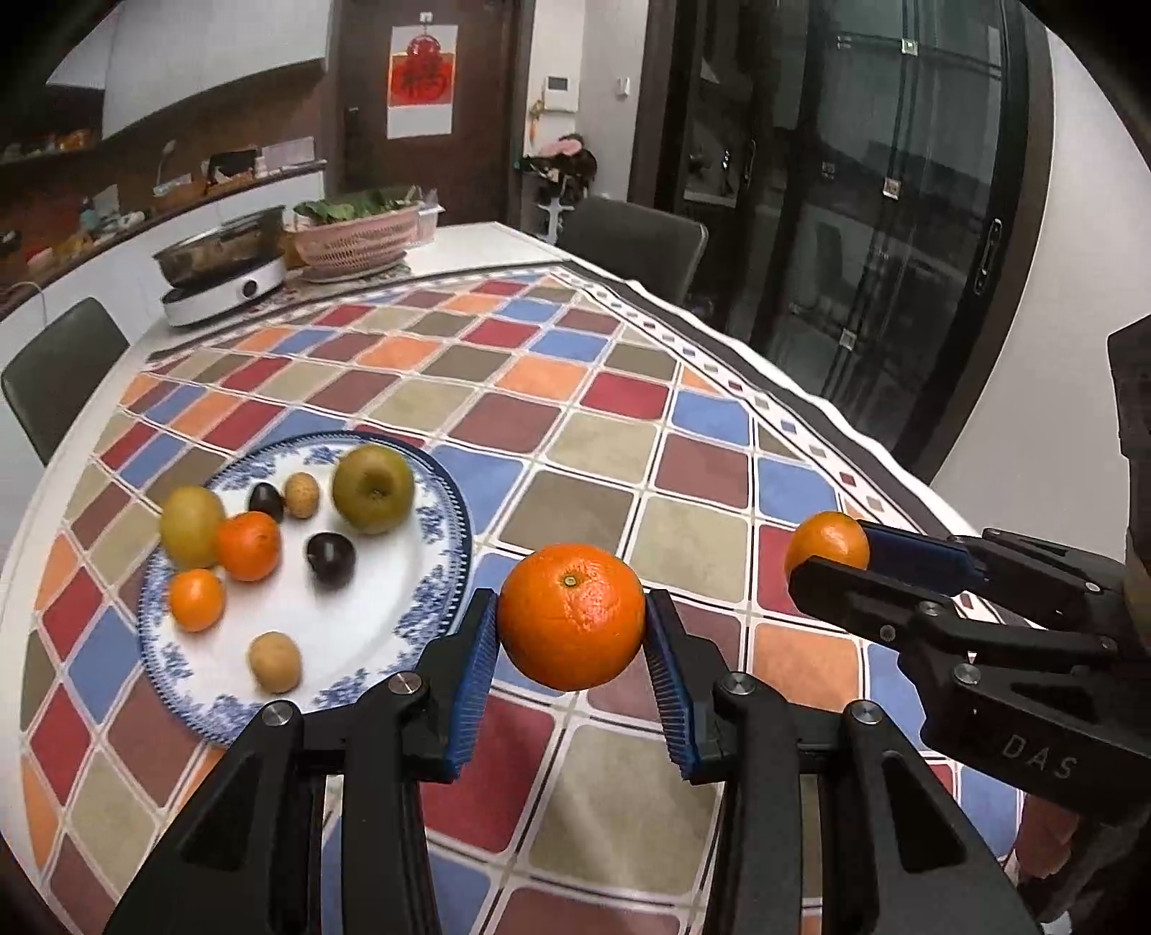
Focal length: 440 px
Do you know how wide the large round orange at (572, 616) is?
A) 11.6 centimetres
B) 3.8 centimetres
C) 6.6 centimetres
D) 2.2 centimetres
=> B
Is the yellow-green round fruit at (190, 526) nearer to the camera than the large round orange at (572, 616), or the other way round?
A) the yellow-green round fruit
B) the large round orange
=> B
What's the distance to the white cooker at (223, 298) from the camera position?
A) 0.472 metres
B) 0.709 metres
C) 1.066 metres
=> A
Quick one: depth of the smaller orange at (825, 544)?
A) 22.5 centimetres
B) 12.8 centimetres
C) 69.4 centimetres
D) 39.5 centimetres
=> B
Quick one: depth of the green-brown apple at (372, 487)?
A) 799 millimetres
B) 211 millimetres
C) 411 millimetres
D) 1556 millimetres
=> B
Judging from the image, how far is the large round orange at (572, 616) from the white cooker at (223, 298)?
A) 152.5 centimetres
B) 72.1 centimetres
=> B
